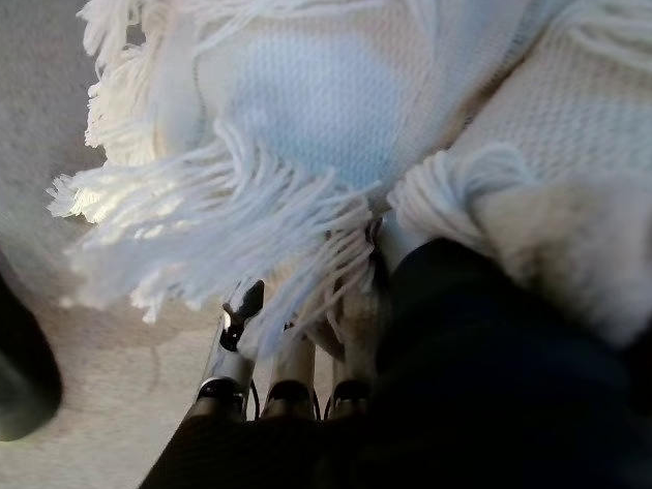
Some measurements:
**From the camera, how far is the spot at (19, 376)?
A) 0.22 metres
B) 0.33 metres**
A

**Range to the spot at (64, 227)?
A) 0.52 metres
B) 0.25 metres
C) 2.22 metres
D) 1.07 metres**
B

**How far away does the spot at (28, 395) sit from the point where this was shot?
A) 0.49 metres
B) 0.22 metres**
B

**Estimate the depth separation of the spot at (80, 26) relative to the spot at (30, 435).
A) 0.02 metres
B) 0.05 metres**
B

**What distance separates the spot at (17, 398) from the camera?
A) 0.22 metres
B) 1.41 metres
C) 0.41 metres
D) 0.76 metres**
A

